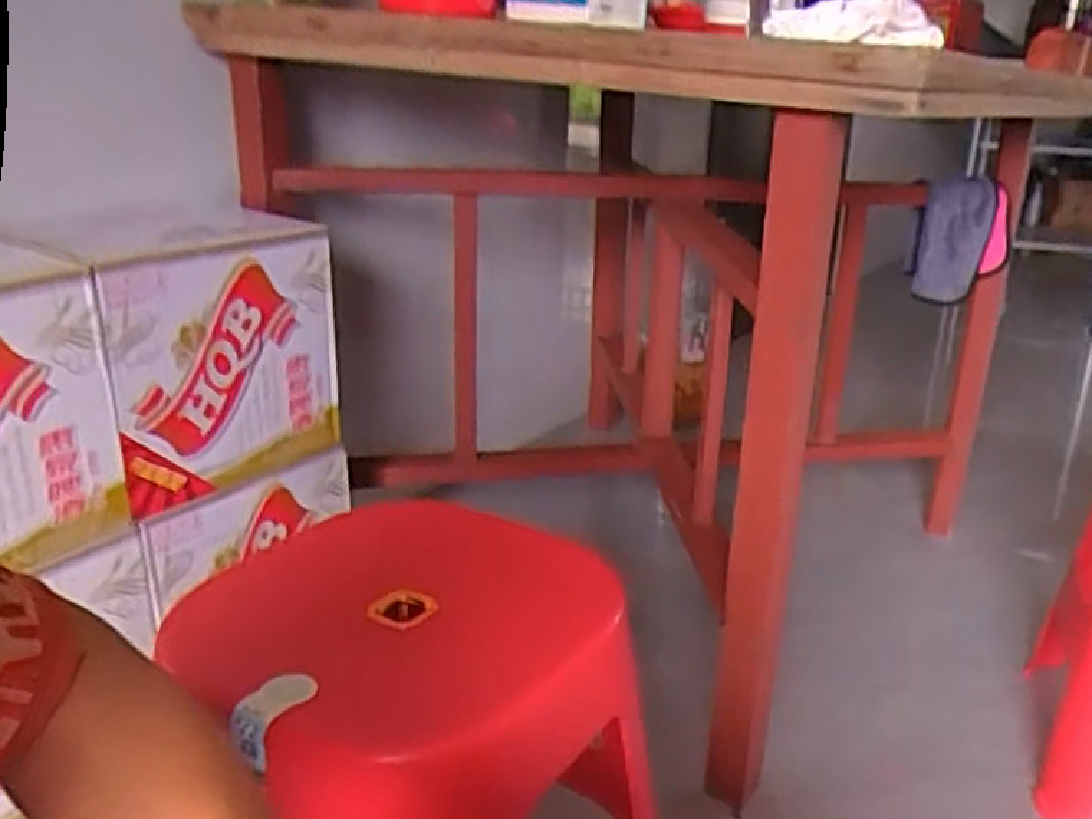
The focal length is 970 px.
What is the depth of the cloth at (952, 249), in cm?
162.6
